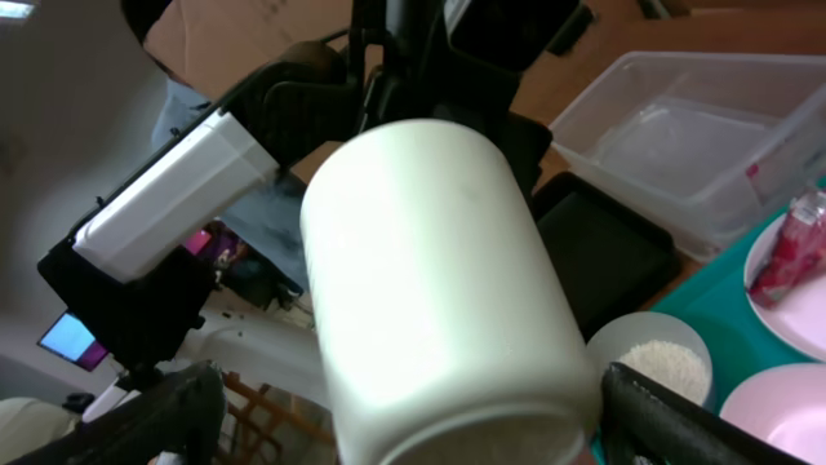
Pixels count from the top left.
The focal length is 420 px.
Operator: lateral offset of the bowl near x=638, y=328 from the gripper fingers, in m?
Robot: 0.233 metres to the right
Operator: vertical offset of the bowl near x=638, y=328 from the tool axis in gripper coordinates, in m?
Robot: 0.198 metres down
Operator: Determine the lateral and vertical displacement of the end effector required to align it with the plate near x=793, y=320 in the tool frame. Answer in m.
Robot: 0.331 metres to the right / 0.149 metres down
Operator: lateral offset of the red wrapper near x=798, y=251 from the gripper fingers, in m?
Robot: 0.344 metres to the right
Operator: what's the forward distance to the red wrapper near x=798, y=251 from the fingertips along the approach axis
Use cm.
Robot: ~25.9 centimetres
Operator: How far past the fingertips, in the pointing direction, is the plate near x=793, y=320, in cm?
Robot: ~22.5 centimetres
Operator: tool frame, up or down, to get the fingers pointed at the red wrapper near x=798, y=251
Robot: down
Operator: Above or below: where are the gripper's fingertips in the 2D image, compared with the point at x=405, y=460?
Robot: above
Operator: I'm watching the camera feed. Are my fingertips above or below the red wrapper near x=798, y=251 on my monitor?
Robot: below
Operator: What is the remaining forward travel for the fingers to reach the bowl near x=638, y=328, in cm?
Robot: ~27.8 centimetres
